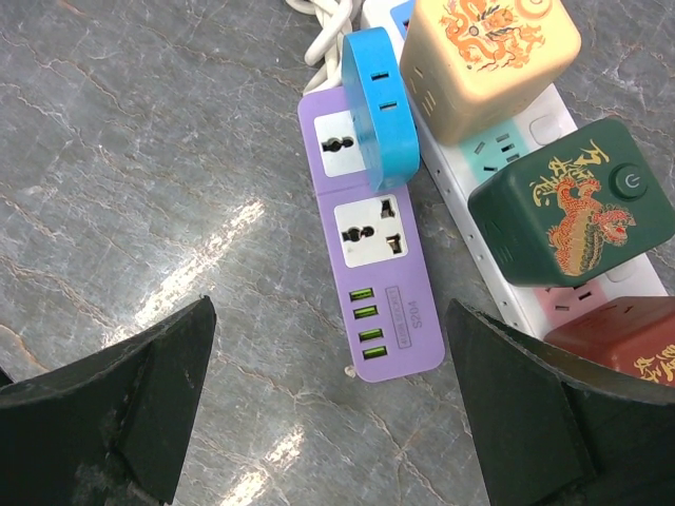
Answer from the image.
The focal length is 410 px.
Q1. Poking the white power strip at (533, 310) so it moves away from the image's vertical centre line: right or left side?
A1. Left.

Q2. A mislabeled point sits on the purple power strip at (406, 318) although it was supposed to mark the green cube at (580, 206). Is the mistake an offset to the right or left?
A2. Left.

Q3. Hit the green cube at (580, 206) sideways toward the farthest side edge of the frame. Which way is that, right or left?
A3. Left.

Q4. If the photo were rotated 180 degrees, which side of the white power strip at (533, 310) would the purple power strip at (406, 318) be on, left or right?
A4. Right.

